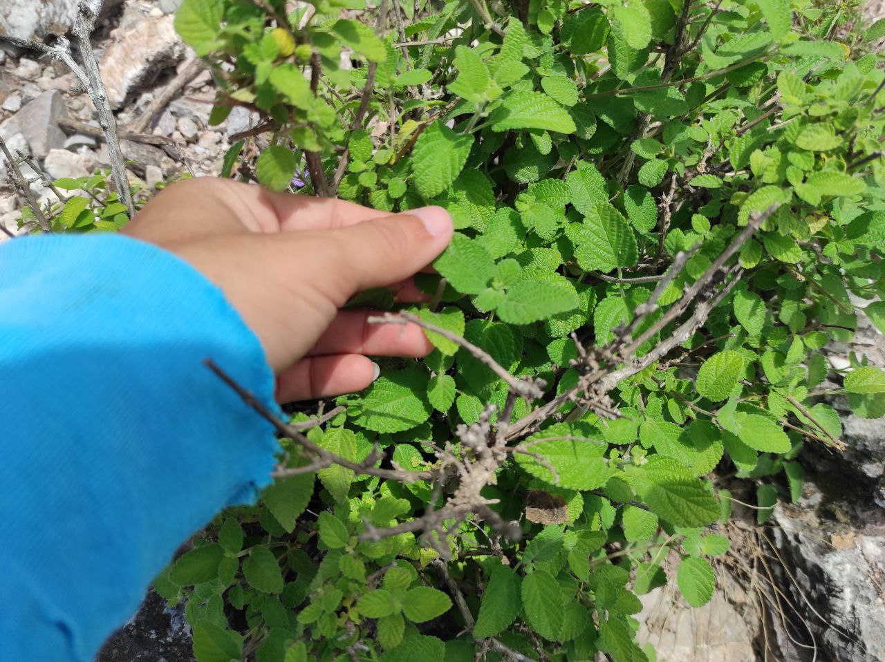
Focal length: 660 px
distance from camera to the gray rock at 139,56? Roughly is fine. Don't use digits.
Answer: Seventy-one centimetres.
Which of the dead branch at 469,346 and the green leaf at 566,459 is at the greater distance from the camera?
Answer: The green leaf.
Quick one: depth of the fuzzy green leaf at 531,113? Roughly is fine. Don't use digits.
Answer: Thirty-three centimetres.
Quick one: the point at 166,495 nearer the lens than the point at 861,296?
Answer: Yes.
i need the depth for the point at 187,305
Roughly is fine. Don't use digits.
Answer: Twenty-six centimetres.
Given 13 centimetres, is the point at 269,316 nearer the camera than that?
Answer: No.
